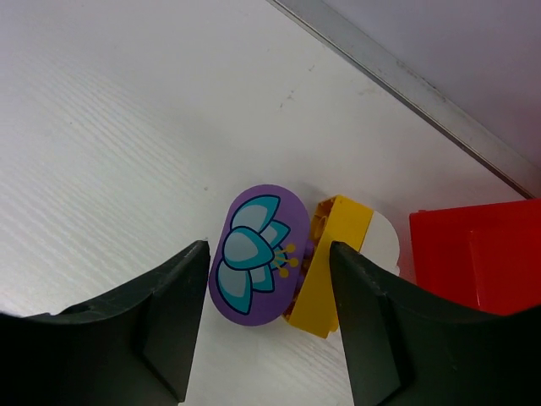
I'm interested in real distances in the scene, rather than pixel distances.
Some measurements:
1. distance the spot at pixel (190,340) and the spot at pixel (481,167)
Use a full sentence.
The direct distance between the spot at pixel (190,340) and the spot at pixel (481,167) works out to 0.194 m.
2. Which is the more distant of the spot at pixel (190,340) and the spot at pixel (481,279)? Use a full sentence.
Between the spot at pixel (190,340) and the spot at pixel (481,279), the greater distance from the camera belongs to the spot at pixel (481,279).
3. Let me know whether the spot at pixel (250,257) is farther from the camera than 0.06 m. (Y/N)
Y
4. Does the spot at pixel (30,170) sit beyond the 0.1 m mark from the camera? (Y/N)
Y
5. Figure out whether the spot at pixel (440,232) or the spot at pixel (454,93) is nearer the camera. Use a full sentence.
Weighing the spot at pixel (454,93) against the spot at pixel (440,232) for camera distance, the nearer is the spot at pixel (440,232).
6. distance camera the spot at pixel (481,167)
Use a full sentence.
From the viewpoint of this photo, the spot at pixel (481,167) is 0.204 m away.
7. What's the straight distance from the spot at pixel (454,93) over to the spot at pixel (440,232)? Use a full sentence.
Measured point to point, the spot at pixel (454,93) and the spot at pixel (440,232) are 0.112 m apart.
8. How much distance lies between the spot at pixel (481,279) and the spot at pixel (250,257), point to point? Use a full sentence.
The straight-line distance between the spot at pixel (481,279) and the spot at pixel (250,257) is 0.103 m.
